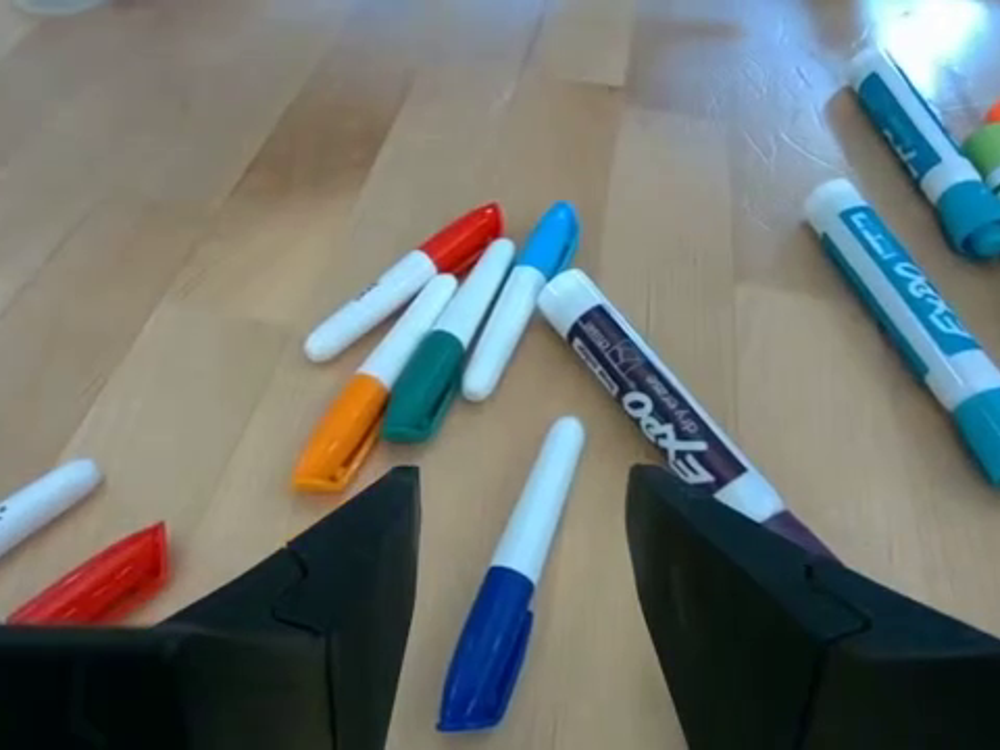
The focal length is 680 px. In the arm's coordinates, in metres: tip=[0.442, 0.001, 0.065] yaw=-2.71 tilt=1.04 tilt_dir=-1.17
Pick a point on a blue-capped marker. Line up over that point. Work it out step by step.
Blue-capped marker: pixel (509, 551)
Going straight down, the gripper lands at: (478, 625)
Error right in the picture ≈ 0.007 m
Error up in the picture ≈ 0.019 m
Picture right, in the arm's axes = (cos(yaw), sin(yaw)) = (cos(-2.71), sin(-2.71)) = (-0.908, -0.418)
Picture up, in the arm's axes = (-sin(yaw), cos(yaw)) = (0.418, -0.908)
Move = error right * picture right + error up * picture up = 0.007 * (-0.908, -0.418) + 0.019 * (0.418, -0.908) = (0.002, -0.020) m
Goal = tip + move = (0.442, 0.001) + (0.002, -0.020) = (0.444, -0.019) m
Distance to move = sqrt(0.002^2 + (-0.020)^2) = 0.02010 m
Lined up already (within 0.02 m)? 0.02010 >= 0.02, so no
